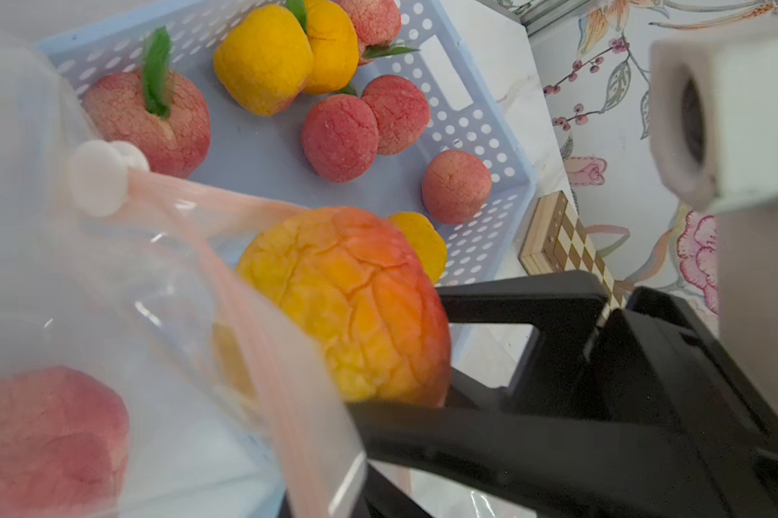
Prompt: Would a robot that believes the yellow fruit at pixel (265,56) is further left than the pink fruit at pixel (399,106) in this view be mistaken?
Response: no

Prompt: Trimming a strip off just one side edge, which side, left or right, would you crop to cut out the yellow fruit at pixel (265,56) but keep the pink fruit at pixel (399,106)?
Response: left

